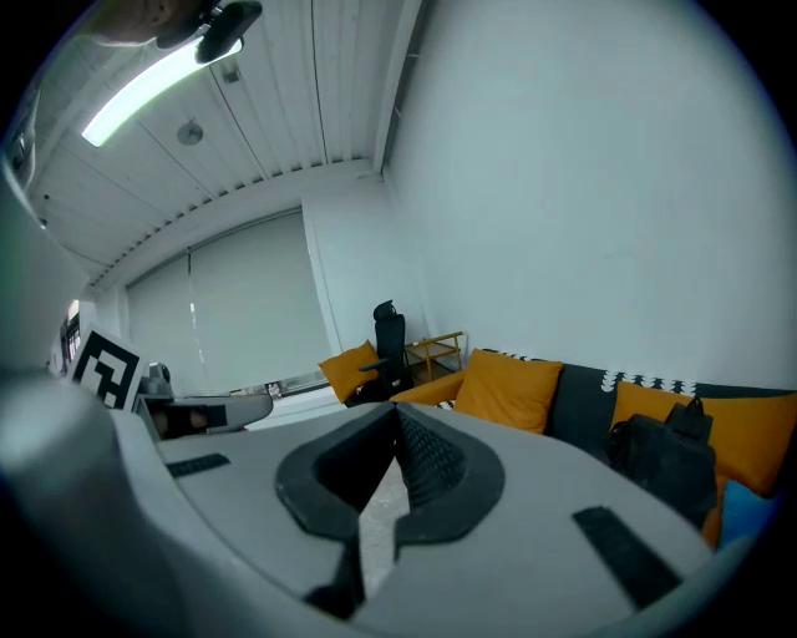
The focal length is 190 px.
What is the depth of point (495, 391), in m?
0.751
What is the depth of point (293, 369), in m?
1.868
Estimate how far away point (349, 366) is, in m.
1.534
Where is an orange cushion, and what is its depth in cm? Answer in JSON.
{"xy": [341, 370], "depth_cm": 149.0}
